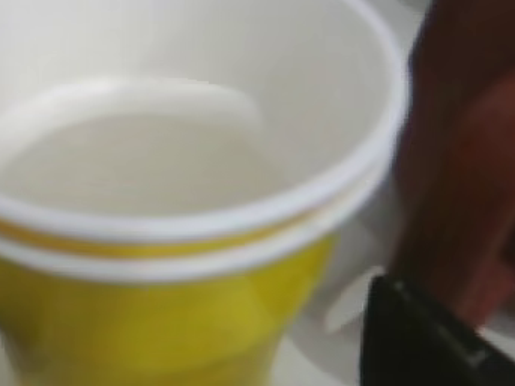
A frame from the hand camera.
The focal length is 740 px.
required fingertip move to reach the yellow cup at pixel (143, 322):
Left 0.3 cm; up 2.3 cm; back 2.6 cm.
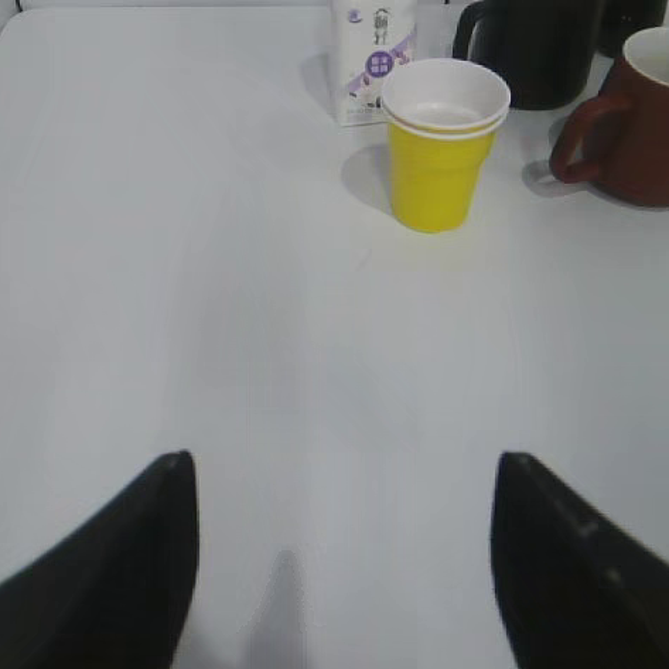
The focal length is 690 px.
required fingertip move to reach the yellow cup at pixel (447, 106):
Right 6.8 cm; up 4.3 cm; forward 34.3 cm.
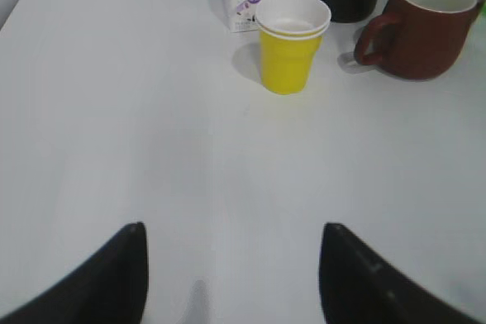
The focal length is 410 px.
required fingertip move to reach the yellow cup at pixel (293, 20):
Right 6.8 cm; up 4.3 cm; forward 34.2 cm.
